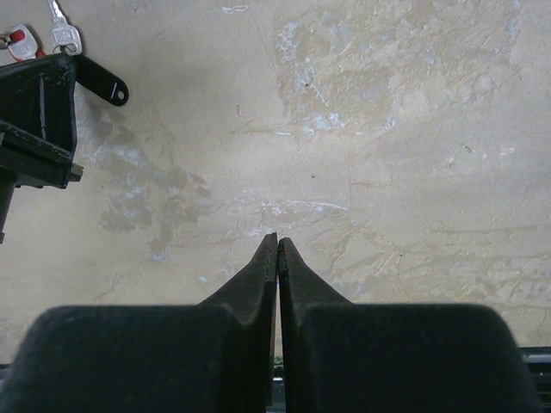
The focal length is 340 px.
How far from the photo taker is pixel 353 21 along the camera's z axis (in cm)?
20.4

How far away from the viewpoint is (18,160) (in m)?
0.18

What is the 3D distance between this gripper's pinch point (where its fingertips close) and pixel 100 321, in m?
0.12

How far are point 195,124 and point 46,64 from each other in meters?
0.10

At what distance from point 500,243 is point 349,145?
134 mm

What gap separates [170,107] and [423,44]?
179 mm

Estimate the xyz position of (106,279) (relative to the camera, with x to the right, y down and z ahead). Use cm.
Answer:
(-18.7, 7.3, 35.9)

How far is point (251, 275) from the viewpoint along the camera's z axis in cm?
10.0

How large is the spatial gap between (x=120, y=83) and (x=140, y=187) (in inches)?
3.40

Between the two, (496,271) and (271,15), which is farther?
(496,271)

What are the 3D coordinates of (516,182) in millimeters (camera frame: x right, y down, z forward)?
(159, -19, 226)

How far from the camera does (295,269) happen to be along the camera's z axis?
105 mm

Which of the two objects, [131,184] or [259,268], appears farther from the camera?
[131,184]

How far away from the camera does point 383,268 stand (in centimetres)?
28.0

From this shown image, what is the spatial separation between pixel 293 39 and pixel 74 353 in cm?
22.3

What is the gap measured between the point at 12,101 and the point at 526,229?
0.35m

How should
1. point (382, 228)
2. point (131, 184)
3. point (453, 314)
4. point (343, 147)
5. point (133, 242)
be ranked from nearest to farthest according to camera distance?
1. point (453, 314)
2. point (343, 147)
3. point (382, 228)
4. point (131, 184)
5. point (133, 242)

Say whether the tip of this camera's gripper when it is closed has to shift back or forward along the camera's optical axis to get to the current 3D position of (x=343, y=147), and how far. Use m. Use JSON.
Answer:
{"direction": "forward", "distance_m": 0.091}

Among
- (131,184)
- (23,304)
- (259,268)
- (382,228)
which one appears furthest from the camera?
(23,304)

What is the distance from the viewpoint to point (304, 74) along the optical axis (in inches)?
8.81

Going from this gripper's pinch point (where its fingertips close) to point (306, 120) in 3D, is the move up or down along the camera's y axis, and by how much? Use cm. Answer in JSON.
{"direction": "up", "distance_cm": 7.9}

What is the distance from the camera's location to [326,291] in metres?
0.09

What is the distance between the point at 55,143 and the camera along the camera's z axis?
22.0 centimetres

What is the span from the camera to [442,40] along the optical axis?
198 millimetres

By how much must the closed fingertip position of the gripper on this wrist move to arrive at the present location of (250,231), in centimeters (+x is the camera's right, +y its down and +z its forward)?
(-2.6, 0.2, 14.1)

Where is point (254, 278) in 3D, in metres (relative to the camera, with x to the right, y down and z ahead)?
(-0.008, 0.019, 0.098)

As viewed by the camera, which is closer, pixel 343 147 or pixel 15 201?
pixel 343 147
